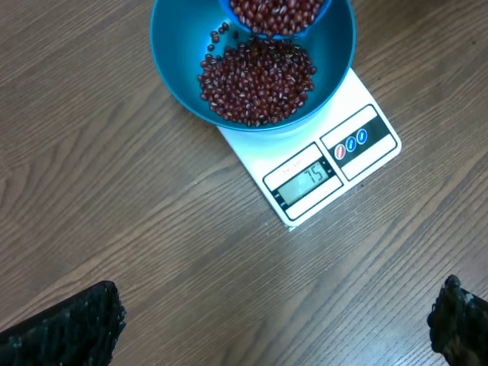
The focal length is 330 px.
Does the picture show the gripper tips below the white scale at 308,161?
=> yes
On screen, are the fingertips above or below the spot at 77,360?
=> above
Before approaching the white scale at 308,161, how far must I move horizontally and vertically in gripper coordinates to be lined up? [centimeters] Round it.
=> right by 3, down by 6
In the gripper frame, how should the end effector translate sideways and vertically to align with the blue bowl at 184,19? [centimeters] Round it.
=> left by 9, up by 7
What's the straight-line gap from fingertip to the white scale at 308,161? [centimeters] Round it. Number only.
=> 26
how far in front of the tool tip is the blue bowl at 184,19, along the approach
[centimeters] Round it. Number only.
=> 27
